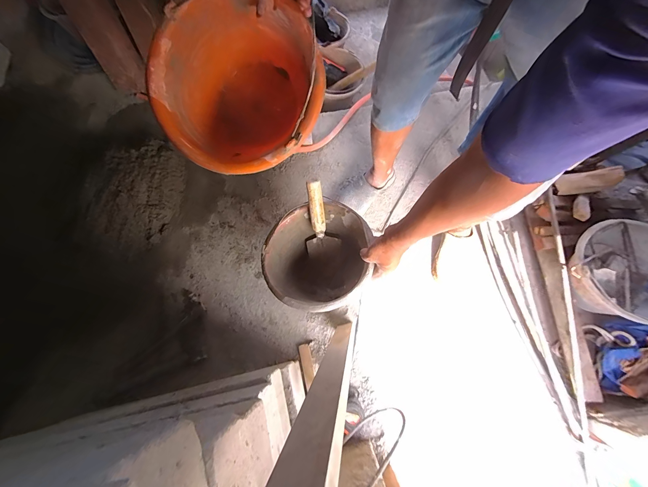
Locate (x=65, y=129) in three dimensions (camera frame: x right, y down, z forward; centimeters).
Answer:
(-108.7, -48.1, 120.4)

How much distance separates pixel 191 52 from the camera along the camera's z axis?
45.2 centimetres

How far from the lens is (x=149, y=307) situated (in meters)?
0.91

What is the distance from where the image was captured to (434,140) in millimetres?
1003

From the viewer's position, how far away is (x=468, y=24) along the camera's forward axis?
46.0 centimetres

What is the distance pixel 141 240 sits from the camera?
889mm

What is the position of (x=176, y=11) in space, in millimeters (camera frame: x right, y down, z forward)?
(-204, -321, 395)

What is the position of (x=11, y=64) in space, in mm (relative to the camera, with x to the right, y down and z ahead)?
(-1283, -732, 1172)

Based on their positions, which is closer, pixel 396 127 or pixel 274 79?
pixel 274 79

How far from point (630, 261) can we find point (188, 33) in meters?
1.15

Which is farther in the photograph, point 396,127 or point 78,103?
point 78,103

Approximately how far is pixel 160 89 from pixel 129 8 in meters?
0.95

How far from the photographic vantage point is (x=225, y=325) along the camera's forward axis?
0.84m

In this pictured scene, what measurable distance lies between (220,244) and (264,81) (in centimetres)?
52.5

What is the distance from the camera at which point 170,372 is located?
771 millimetres

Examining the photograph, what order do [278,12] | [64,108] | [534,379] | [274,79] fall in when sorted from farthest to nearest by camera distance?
[64,108] → [534,379] → [274,79] → [278,12]

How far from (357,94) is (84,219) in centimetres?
107.6

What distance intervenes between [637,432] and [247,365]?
894 mm

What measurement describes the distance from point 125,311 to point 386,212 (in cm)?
90.8

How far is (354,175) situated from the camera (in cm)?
97.7

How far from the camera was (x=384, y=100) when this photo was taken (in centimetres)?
57.8

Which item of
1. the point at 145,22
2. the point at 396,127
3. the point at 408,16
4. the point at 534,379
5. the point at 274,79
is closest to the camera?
the point at 408,16
